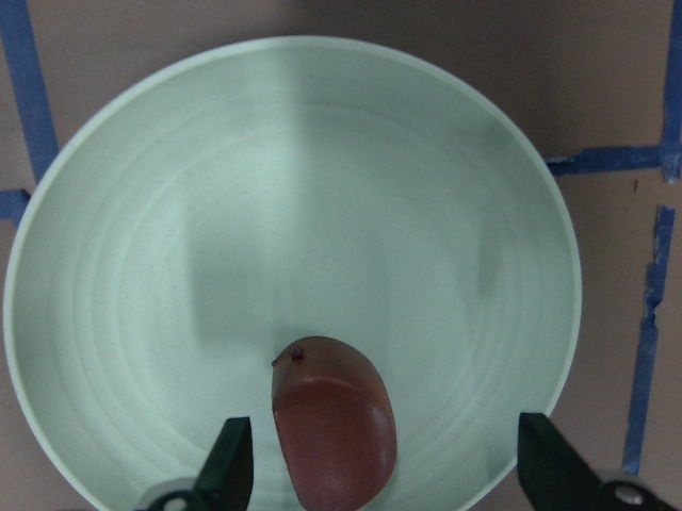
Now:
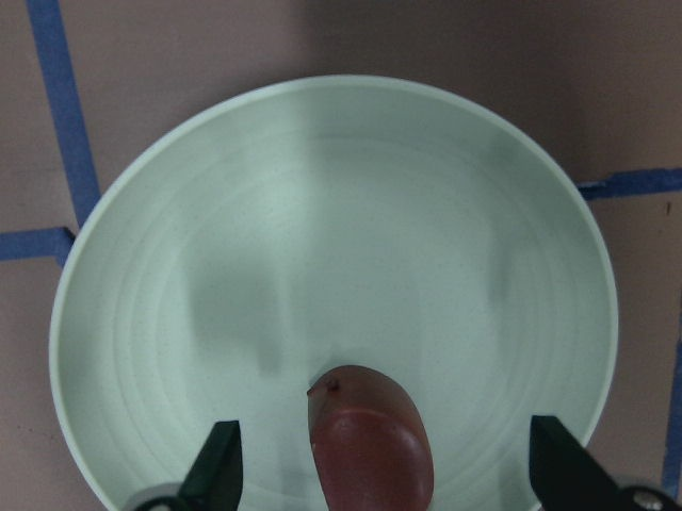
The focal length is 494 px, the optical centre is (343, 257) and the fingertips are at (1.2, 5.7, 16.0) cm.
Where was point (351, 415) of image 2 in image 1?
[314, 385]
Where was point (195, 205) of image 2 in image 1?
[158, 169]
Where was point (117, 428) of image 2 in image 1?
[76, 397]
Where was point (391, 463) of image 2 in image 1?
[354, 434]
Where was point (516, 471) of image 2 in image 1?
[480, 444]
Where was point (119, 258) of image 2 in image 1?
[78, 221]
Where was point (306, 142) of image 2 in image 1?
[276, 107]
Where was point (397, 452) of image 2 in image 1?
[361, 423]
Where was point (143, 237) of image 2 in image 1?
[103, 201]
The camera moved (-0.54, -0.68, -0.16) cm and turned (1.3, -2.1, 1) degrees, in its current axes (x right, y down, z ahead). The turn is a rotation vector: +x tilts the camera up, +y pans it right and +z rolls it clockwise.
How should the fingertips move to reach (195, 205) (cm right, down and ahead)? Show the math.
Match in image 1: (158, 169)
Lens distortion: small
Without the rotation = (158, 169) rotated by (-1.3, 2.1, -1) degrees = (178, 185)
Parallax in y = 185 − 205 = -20 px
Pixels from centre = 185 − 257 = -72 px
Depth = (focal length × move down − pixels from centre × move ahead) / parallax = (494 × (-0.68) − (-72) × (-0.16)) / (-20) = (-335.92 − 11.52) / (-20) = -347.44 / (-20) = 17.4 cm
Right of the camera = (x − centre x) × depth / focal length = (195 − 343) × 17.4 / 494 = -5.2 cm
Down from the camera = (y − centre y) × depth / focal length = (205 − 257) × 17.4 / 494 = -1.8 cm
From the fingertips = (right, down, depth) − fingertips = (-5.2, -1.8, 17.4) − (1.2, 5.7, 16.0) = (-6.4, -7.5, 1.4) cm
If I closed now, would that point be between the fingertips? no
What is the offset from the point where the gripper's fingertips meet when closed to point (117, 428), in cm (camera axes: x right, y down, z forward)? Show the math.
Match in image 1: (76, 397)
Lens distortion: small
Without the rotation = (76, 397) rotated by (-1.3, 2.1, -1) degrees = (100, 411)
Parallax in x = 100 − 117 = -17 px
Pixels from centre = 100 − 343 = -243 px
Depth = (focal length × move right − pixels from centre × move ahead) / parallax = (494 × (-0.54) − (-243) × (-0.16)) / (-17) = (-266.76 − 38.88) / (-17) = -305.64 / (-17) = 18.0 cm
Right of the camera = (x − centre x) × depth / focal length = (117 − 343) × 18.0 / 494 = -8.2 cm
Down from the camera = (y − centre y) × depth / focal length = (428 − 257) × 18.0 / 494 = 6.2 cm
From the fingertips = (right, down, depth) − fingertips = (-8.2, 6.2, 18.0) − (1.2, 5.7, 16.0) = (-9.4, 0.5, 2.0) cm
If I closed now, would that point be between the fingertips? no
